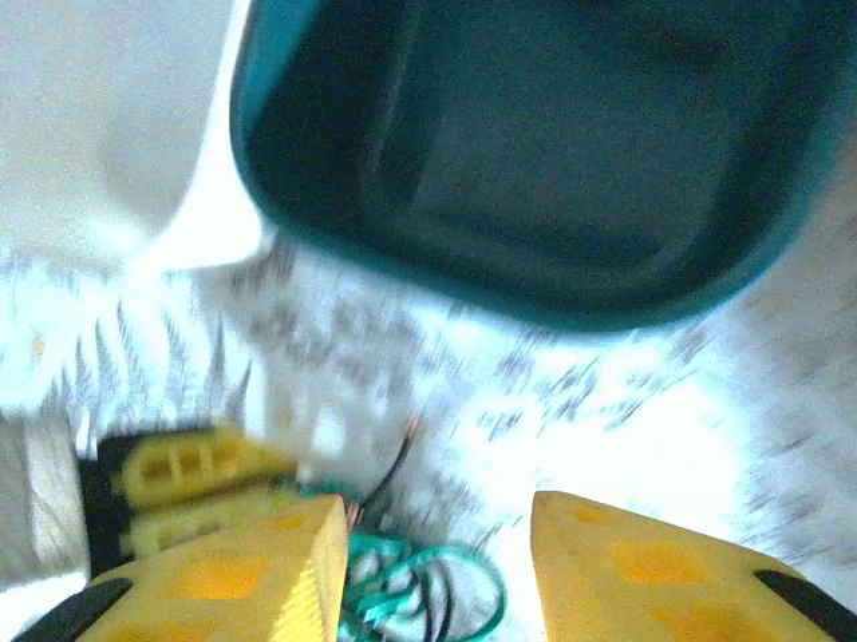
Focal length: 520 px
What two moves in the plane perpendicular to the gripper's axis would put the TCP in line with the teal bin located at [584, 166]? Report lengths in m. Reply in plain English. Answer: Aligning the claw with the teal bin located at [584, 166] in the tool frame takes 0.054 metres right and 0.043 metres up.
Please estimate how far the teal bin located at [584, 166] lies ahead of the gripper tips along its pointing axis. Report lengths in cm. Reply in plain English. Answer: Measured along the approach axis, the fingertips are short of the teal bin located at [584, 166] by 12.1 centimetres.
